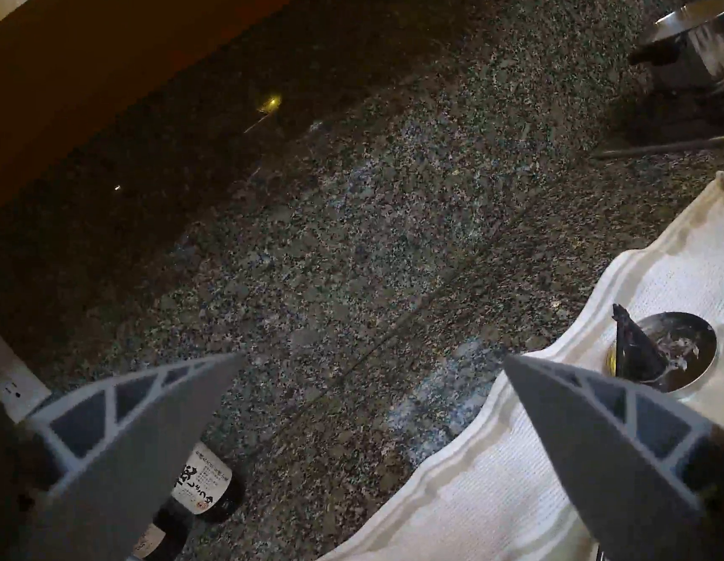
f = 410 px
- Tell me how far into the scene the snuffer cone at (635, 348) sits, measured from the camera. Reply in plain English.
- The snuffer cone at (635, 348) sits 28.8 cm from the camera.
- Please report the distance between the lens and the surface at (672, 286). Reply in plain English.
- Along the camera's viewing axis, the surface at (672, 286) is 32.7 cm out.
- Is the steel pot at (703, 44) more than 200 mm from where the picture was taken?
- Yep
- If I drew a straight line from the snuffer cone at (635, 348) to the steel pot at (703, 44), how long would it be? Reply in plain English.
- The distance of the snuffer cone at (635, 348) from the steel pot at (703, 44) is about 46.3 cm.
